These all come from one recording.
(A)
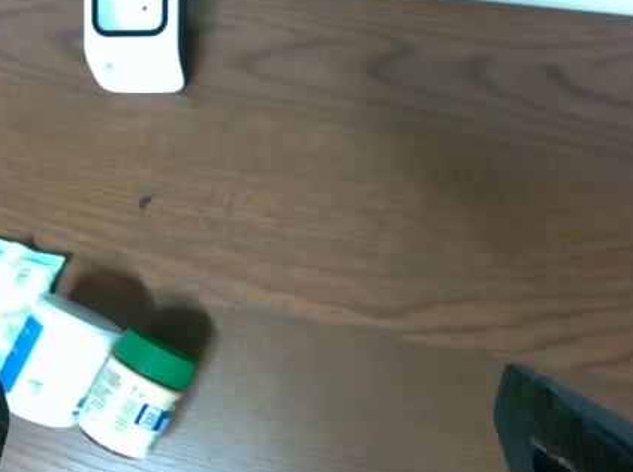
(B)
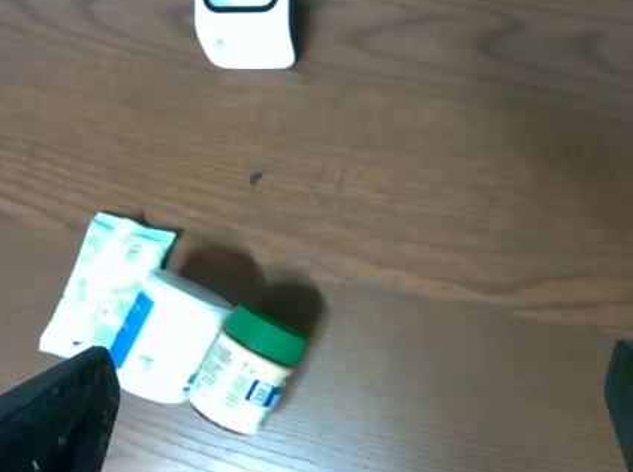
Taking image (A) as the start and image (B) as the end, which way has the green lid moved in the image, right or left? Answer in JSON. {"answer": "right"}
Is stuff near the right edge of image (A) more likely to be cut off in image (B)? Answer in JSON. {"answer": "yes"}
